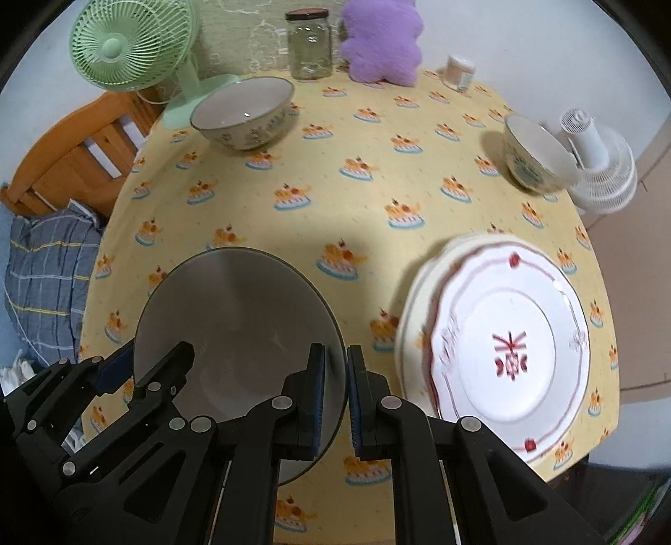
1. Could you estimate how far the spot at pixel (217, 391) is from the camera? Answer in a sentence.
The spot at pixel (217, 391) sits about 14.4 cm away.
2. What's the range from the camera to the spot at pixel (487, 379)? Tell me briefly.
Depth: 16.8 cm.
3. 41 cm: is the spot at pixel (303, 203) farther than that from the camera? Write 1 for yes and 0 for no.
0
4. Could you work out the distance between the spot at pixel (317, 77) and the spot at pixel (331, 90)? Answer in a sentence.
That's roughly 6.4 cm.
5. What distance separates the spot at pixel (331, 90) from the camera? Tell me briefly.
33.2 cm, roughly.
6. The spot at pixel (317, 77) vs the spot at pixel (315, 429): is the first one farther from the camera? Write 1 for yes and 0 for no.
1
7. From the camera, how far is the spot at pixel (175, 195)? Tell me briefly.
Roughly 26.3 cm from the viewpoint.
